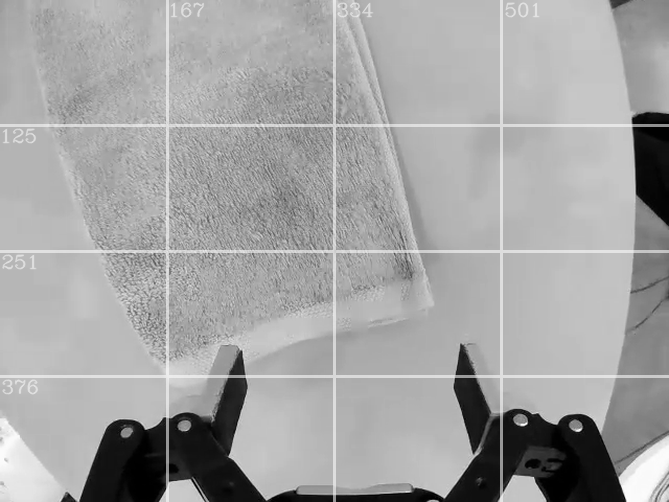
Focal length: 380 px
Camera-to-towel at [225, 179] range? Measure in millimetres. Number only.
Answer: 185
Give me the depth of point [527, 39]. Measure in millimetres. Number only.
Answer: 160
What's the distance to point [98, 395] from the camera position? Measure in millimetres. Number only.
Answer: 241
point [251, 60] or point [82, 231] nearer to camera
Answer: point [251, 60]
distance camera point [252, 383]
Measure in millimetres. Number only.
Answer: 233
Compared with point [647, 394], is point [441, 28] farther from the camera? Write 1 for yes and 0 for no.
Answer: 0
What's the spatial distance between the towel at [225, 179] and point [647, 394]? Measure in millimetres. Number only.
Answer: 2197
